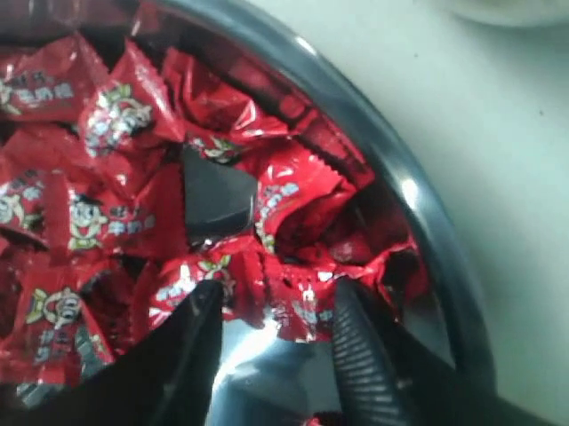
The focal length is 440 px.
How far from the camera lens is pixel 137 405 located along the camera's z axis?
0.062 metres

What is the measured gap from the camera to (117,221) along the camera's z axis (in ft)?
0.420

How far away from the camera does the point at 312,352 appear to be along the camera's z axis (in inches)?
5.46

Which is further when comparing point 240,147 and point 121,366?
point 240,147

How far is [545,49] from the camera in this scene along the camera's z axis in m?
0.116

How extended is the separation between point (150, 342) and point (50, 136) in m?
0.082

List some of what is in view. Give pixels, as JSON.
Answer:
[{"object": "red candies", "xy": [293, 208]}]

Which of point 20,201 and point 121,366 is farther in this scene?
point 20,201

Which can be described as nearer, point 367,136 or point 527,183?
point 367,136

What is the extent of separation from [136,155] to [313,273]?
2.40 inches

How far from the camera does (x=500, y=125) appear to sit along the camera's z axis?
121 millimetres

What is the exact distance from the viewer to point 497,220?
12.6cm

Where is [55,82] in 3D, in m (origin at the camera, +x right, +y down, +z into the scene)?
(-0.065, -0.032, 0.126)

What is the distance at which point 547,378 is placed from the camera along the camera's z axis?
13.1cm

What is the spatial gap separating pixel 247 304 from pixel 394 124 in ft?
0.222

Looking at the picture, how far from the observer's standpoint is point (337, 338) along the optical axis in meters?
0.112

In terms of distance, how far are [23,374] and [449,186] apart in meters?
0.145

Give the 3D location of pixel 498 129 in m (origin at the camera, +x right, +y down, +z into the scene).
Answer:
(0.059, -0.018, 0.122)
